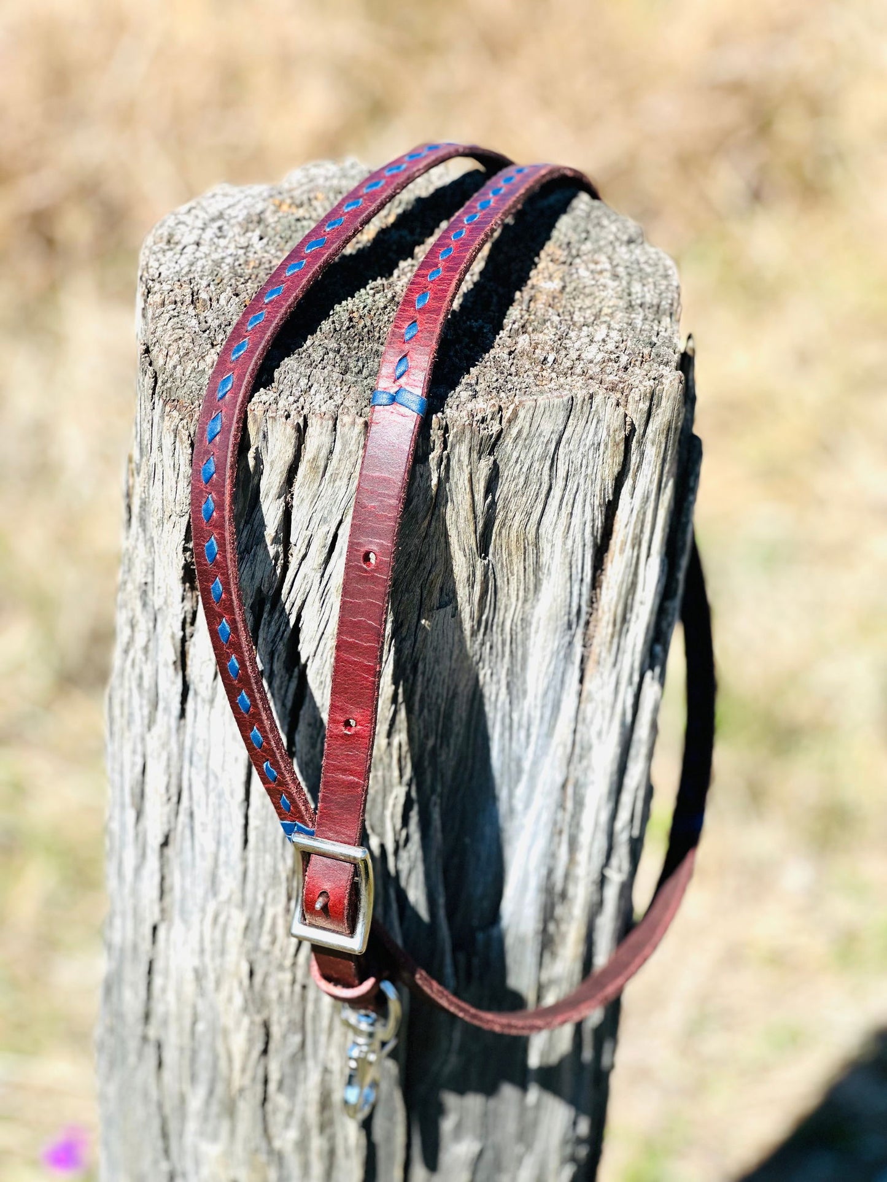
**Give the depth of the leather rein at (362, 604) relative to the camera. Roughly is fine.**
62 cm

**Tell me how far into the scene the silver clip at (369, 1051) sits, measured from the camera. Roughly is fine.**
71 cm

